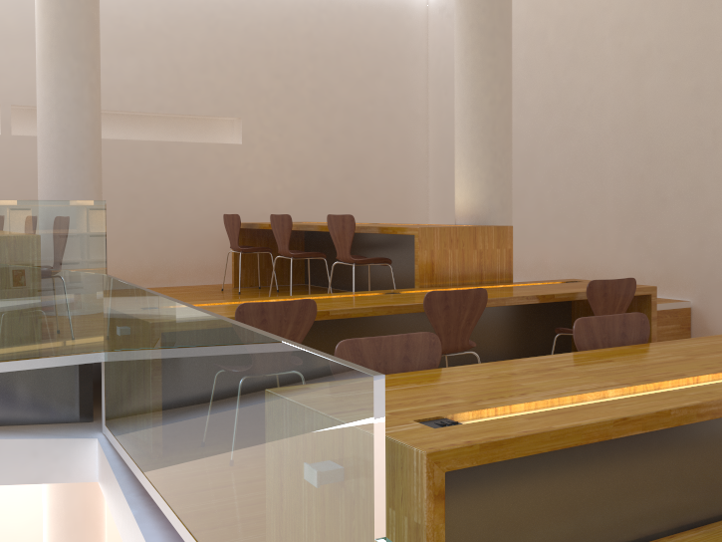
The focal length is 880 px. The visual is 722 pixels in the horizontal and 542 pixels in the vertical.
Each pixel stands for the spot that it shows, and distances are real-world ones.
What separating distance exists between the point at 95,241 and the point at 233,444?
7.50ft

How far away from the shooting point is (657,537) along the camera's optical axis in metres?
2.15

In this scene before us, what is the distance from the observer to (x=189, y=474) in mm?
3049

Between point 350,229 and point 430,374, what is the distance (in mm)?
3293

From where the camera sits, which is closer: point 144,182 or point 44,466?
point 44,466

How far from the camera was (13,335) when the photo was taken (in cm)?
435

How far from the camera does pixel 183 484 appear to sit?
123 inches

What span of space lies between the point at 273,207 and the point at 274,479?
22.5ft

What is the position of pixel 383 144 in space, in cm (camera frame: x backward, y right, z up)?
(-959, 25, 138)

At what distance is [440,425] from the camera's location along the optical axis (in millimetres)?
2019

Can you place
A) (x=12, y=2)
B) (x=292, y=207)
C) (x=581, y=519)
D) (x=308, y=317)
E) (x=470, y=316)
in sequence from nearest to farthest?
(x=581, y=519) < (x=308, y=317) < (x=470, y=316) < (x=12, y=2) < (x=292, y=207)

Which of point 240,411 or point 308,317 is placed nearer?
point 240,411

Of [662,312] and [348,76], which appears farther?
[348,76]

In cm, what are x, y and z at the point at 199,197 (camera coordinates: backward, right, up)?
(-861, -156, 71)

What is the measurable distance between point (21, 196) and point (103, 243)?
3.69 metres

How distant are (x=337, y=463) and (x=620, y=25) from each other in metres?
6.35

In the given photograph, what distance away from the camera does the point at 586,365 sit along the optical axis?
2.74 meters

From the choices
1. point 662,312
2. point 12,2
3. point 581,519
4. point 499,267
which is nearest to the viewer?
point 581,519

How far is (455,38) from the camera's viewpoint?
6433mm

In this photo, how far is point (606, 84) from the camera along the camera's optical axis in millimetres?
7458

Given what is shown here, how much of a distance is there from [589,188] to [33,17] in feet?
16.7

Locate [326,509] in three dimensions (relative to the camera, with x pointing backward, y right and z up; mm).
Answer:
(-1956, -75, -519)

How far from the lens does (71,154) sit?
6166 millimetres
